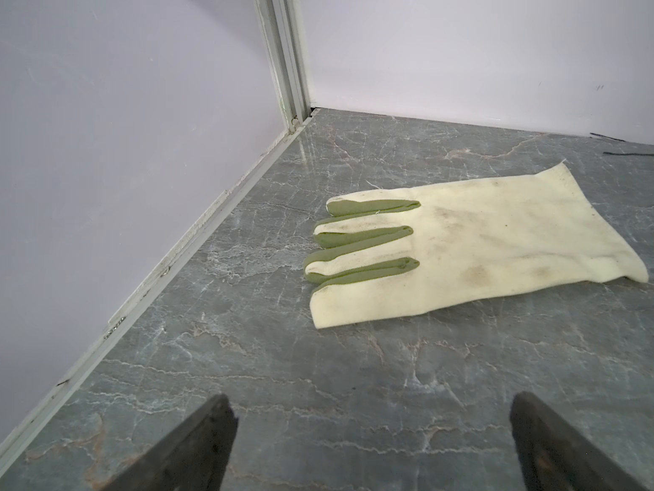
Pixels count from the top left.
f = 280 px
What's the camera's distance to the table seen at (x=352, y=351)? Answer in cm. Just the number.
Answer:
18.6
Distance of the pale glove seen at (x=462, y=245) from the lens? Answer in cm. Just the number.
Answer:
23.2
